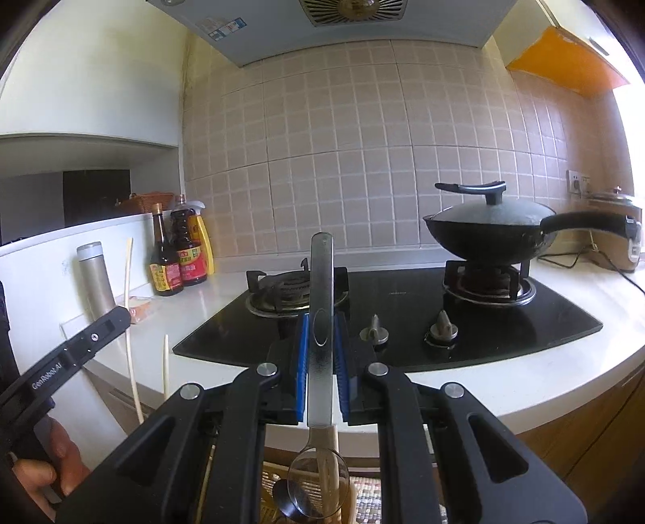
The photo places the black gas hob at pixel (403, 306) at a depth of forty-three centimetres.
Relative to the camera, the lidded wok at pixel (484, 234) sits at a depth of thirty-three centimetres.
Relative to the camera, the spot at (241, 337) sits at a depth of thirty-eight centimetres.
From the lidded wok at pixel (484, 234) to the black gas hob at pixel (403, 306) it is nineteen centimetres.
